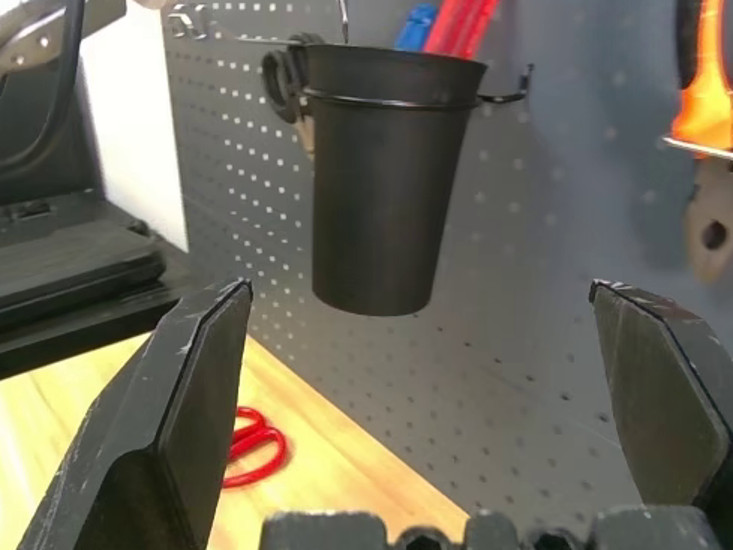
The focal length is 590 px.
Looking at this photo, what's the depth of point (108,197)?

135.0cm.

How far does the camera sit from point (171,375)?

9.1cm.

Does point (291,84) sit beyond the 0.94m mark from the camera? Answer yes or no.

No.

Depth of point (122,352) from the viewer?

61.5cm.

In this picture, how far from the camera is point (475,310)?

36.6cm.

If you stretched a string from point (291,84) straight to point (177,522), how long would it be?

35.4cm.

